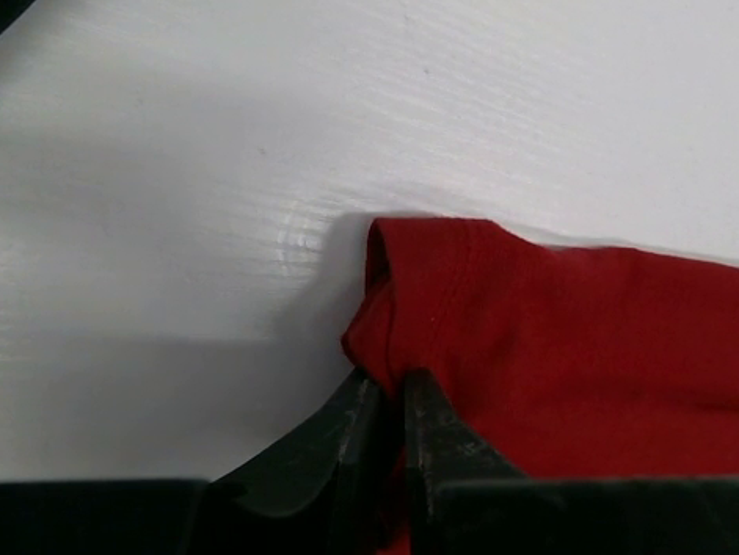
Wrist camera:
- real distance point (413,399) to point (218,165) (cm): 6.8
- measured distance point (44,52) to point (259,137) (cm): 4.3
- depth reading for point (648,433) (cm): 19.2
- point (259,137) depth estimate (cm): 14.2
